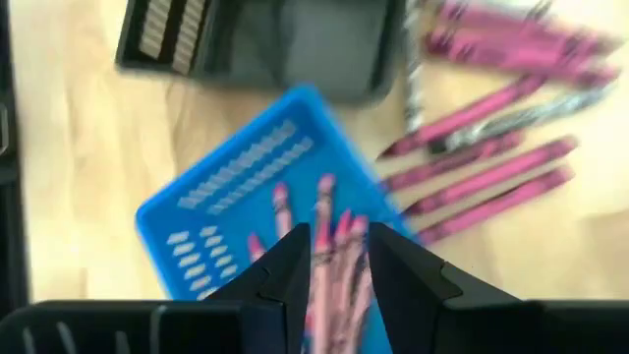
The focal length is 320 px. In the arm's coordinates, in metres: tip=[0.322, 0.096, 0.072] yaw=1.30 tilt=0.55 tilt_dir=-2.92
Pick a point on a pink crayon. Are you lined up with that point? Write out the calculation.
Pink crayon: at (527, 85)
Going straight down, the gripper lands at: (370, 227)
Gap right in the picture ≈ 0.085 m
Gap up in the picture ≈ 0.075 m
Picture right, in the arm's axes = (cos(yaw), sin(yaw)) = (cos(1.30), sin(1.30)) = (0.267, 0.964)
Picture up, in the arm's axes = (-sin(yaw), cos(yaw)) = (-0.964, 0.267)
Move = gap right × picture right + gap up × picture up = 0.085 × (0.267, 0.964) + 0.075 × (-0.964, 0.267) = (-0.050, 0.102) m
New position = tip + move = (0.322, 0.096) + (-0.050, 0.102) = (0.272, 0.198) m
Length of the move = √((-0.050)² + 0.102²) = 0.114 m
Lined up (within 0.02 m)? 0.114 ≥ 0.02, so no
